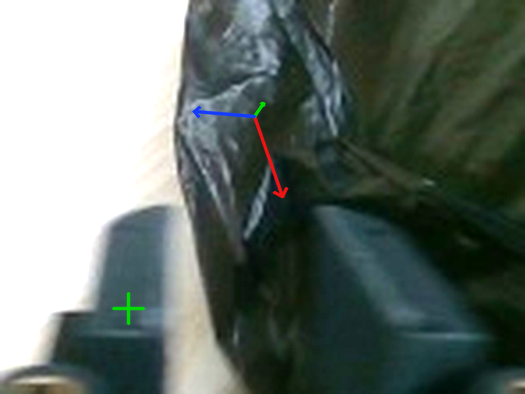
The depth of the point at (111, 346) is 7.7 centimeters.
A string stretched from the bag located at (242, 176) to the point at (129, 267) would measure 3.9 centimeters.
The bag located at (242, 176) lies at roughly 12.7 centimeters from the camera.
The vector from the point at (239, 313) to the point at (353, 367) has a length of 3.8 centimeters.
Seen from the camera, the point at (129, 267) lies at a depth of 9.2 centimeters.
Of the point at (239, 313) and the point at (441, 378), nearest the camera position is the point at (441, 378).
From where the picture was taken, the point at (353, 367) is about 8.8 centimeters away.
